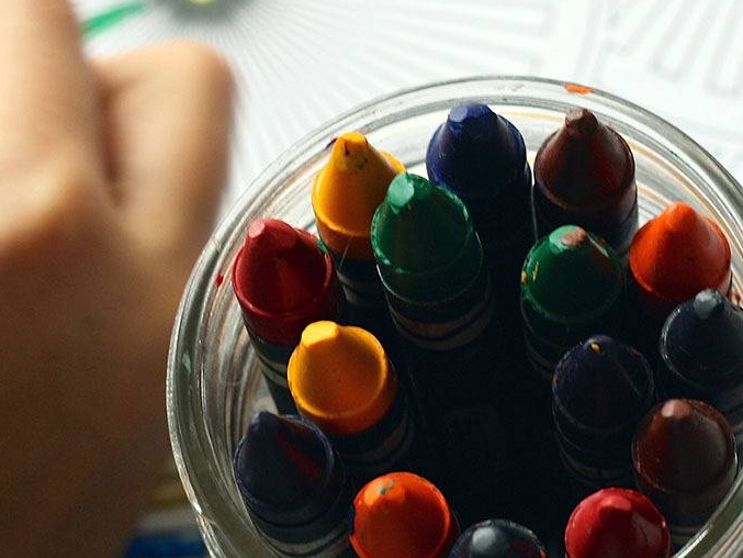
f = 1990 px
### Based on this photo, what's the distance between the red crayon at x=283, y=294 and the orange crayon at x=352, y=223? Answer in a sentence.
They're about 10 millimetres apart.

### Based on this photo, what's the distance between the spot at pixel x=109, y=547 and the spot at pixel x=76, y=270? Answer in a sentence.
They're about 36 millimetres apart.

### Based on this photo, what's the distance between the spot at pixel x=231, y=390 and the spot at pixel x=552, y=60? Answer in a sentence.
They're about 88 millimetres apart.

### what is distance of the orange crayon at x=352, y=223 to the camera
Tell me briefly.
About 199 millimetres from the camera.

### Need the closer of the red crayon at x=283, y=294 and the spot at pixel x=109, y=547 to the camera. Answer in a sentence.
That's the red crayon at x=283, y=294.

